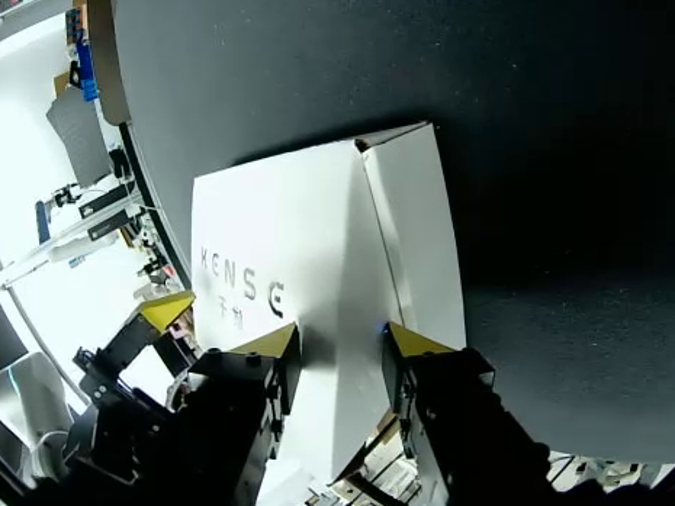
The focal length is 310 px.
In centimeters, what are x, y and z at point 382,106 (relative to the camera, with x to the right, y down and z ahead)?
(1.9, -6.3, 12.0)

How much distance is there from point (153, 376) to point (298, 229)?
3.658m

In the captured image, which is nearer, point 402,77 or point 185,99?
point 402,77

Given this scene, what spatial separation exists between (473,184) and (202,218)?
17.7 centimetres

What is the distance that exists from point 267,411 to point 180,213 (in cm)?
52.2

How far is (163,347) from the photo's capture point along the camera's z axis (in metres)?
2.869

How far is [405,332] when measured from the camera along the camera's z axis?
0.331 ft

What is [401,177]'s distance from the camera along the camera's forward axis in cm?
9.7

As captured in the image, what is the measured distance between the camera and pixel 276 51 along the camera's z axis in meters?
0.145

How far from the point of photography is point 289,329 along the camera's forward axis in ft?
0.355

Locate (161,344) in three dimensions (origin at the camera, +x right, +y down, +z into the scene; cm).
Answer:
(-191.1, 104.8, 285.8)

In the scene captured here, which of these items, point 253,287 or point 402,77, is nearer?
point 402,77

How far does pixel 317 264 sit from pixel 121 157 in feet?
4.849

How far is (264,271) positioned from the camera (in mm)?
136

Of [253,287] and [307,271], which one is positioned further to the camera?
[253,287]

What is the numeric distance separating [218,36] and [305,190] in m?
0.173

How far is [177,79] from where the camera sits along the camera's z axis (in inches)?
10.35

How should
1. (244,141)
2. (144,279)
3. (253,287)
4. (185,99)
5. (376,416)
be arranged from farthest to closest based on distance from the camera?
1. (144,279)
2. (185,99)
3. (244,141)
4. (253,287)
5. (376,416)

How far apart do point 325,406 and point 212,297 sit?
0.389ft

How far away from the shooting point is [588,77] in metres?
0.057

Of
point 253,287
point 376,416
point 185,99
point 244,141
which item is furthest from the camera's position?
point 185,99

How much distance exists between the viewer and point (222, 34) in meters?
0.171

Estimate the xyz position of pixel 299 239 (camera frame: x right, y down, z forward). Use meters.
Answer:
(-0.014, -0.005, 0.114)
